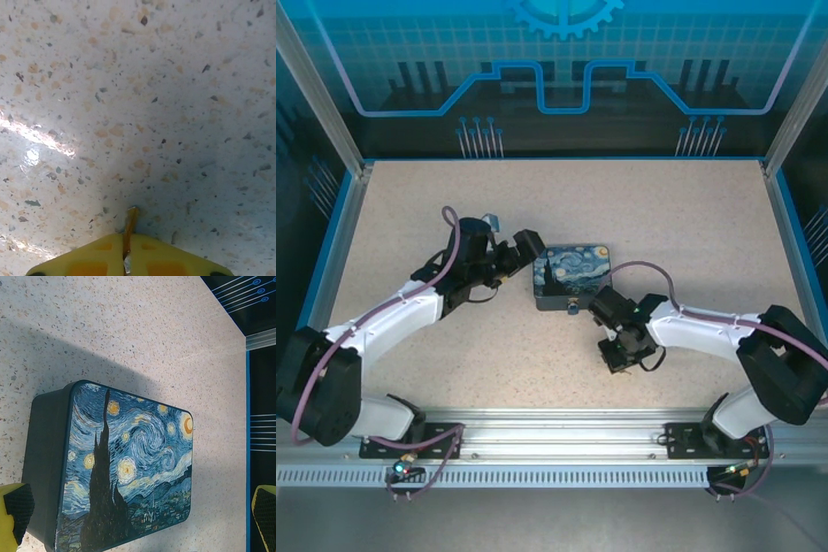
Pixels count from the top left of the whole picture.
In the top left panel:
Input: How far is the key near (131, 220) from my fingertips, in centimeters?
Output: About 1.1 cm
